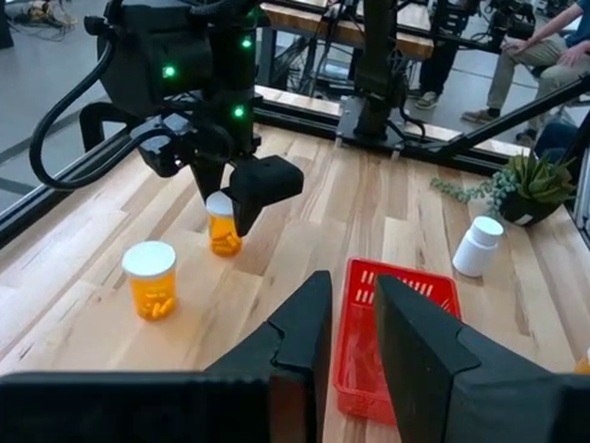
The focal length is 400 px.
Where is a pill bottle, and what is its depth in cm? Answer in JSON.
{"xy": [150, 257], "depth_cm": 35.7}
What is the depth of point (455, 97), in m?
3.416
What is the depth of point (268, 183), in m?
0.348
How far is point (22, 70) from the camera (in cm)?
266.2
